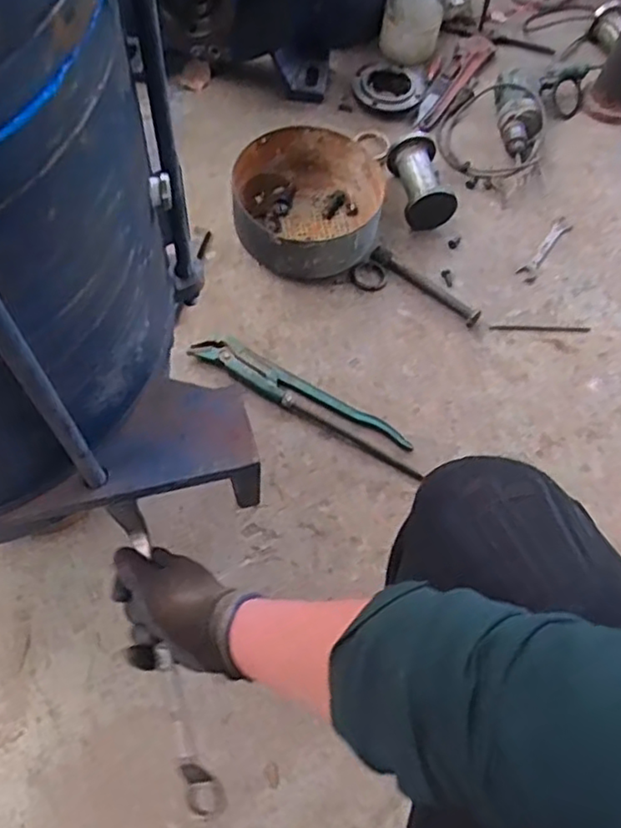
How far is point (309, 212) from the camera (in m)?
1.076
